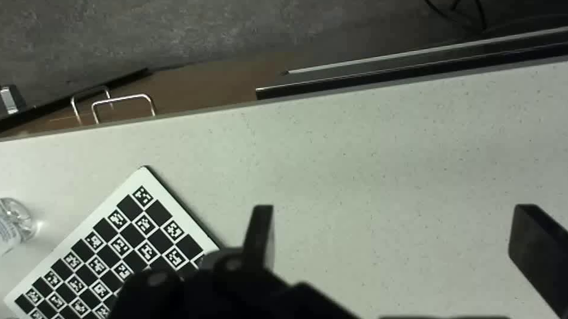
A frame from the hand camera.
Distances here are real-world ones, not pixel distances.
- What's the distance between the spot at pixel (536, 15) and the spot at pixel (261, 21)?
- Roughly 79.7 centimeters
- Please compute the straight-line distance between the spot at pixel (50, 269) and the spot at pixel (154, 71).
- Roughly 93.9 centimeters
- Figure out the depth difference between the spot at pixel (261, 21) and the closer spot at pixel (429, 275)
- Roughly 87.5 centimeters
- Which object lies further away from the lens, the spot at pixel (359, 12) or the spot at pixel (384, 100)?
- The spot at pixel (359, 12)
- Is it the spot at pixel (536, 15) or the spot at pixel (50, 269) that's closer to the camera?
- The spot at pixel (50, 269)
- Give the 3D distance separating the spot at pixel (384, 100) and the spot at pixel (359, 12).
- Roughly 93.4 centimeters
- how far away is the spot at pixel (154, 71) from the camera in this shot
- Roughly 151.9 centimeters
